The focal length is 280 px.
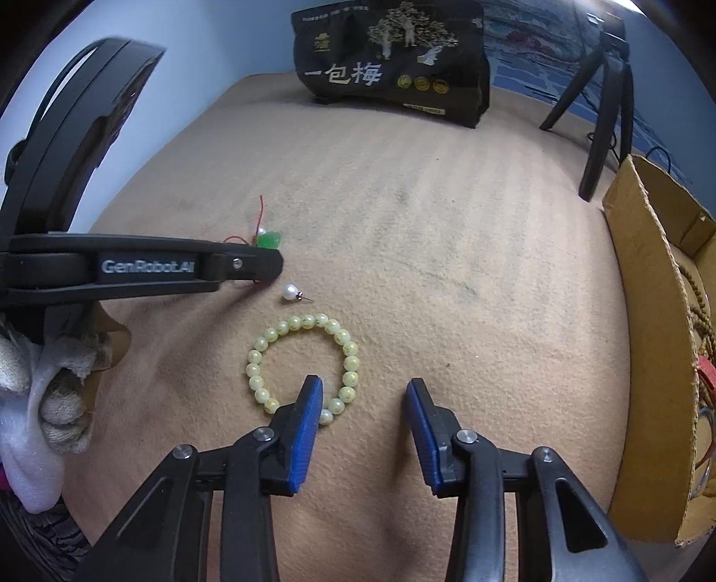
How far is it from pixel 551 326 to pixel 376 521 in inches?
5.40

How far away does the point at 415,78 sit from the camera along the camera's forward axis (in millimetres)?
203

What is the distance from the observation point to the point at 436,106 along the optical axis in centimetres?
22.2

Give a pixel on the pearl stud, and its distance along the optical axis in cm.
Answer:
[291,291], 15.3 cm

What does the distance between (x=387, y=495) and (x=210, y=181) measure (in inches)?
12.00

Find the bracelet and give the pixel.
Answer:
[304,363]

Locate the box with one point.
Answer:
(648, 313)

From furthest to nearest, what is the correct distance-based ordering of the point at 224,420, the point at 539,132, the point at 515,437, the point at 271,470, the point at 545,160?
1. the point at 539,132
2. the point at 545,160
3. the point at 224,420
4. the point at 515,437
5. the point at 271,470

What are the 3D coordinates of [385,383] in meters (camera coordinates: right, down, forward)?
(0.012, 0.035, 0.129)

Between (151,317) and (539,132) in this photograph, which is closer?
(151,317)

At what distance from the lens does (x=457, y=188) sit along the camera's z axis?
0.18 meters

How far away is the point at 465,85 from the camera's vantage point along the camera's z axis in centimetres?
18.5

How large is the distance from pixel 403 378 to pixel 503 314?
65 mm

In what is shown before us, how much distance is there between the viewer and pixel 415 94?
21.9cm

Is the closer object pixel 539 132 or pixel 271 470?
pixel 271 470

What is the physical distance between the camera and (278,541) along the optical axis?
9.9 centimetres

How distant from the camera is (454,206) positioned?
0.570 ft

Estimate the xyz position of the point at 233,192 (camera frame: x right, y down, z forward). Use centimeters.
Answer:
(-11.6, -10.8, 21.5)

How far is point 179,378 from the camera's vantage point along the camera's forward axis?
14.4cm
